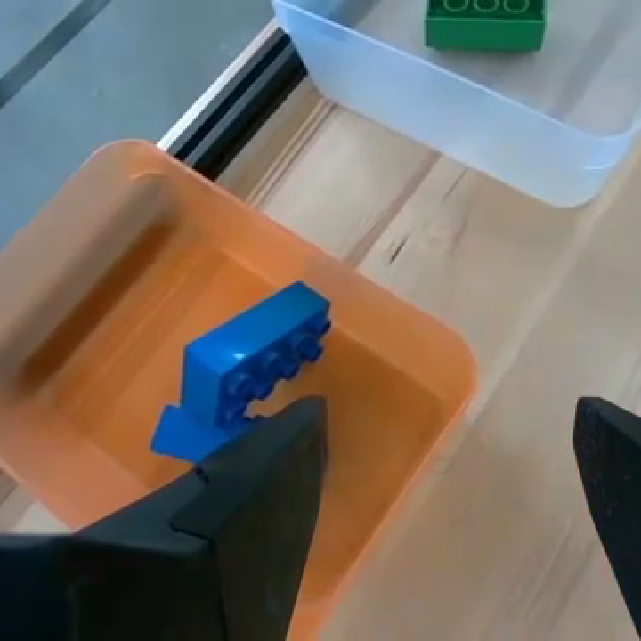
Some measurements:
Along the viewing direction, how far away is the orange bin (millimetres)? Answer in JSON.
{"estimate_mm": 267}
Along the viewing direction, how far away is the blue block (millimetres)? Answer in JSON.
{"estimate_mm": 214}
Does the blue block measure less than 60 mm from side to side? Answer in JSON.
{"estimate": true}
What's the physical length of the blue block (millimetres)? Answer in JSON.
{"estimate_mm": 70}
